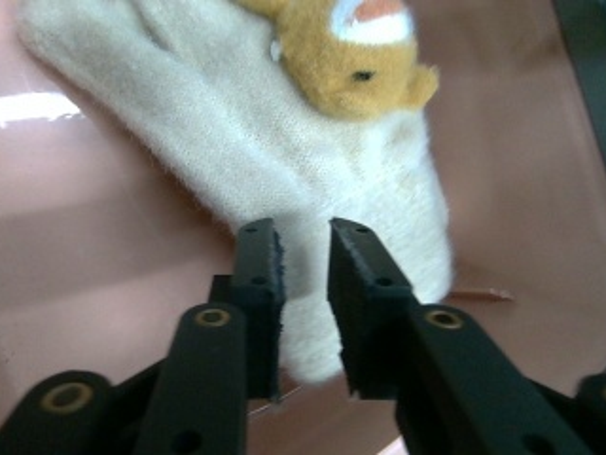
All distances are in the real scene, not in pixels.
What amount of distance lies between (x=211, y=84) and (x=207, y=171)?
0.080 feet

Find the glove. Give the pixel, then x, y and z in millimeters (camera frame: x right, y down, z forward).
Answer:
[245,124], at (-14, -24, 96)

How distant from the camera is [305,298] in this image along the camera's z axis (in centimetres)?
10.9

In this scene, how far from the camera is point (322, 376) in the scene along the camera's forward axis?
0.115m

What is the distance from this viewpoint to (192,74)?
0.097 meters

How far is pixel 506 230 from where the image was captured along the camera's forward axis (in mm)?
167

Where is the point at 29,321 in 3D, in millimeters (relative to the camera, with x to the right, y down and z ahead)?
(-83, 28, 116)

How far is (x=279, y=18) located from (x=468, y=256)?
126mm

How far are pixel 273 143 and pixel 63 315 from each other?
3.39 inches

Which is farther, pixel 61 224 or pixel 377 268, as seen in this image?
pixel 61 224

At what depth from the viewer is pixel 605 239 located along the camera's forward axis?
142 millimetres

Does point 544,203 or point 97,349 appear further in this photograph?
point 544,203

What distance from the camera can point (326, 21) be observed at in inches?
4.20

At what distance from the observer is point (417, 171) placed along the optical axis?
125 millimetres

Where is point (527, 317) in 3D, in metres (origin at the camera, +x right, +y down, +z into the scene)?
(0.082, 0.033, 0.159)

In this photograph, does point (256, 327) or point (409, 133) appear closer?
point (256, 327)

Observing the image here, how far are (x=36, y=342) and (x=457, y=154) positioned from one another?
6.59 inches

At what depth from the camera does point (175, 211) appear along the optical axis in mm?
141
